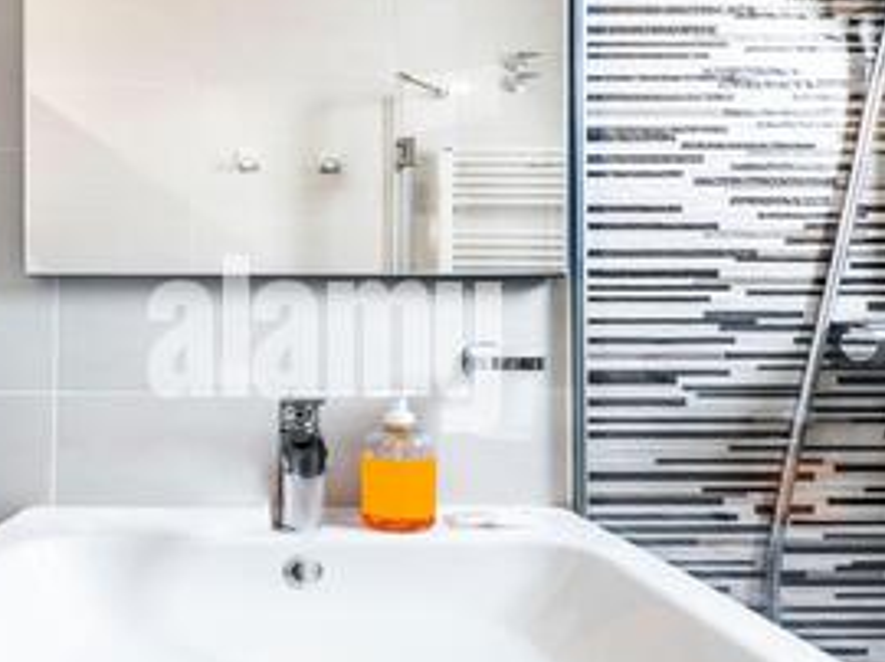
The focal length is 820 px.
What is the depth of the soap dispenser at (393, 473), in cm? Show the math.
Endpoints: (399, 399), (399, 532)
Real size ≈ 14.1 cm
Size in pixels = 532 − 399 = 133 px
Distance from the camera = focal length × real size ÷ size in pixels = 820 × 14.1 ÷ 133 = 86.9 cm
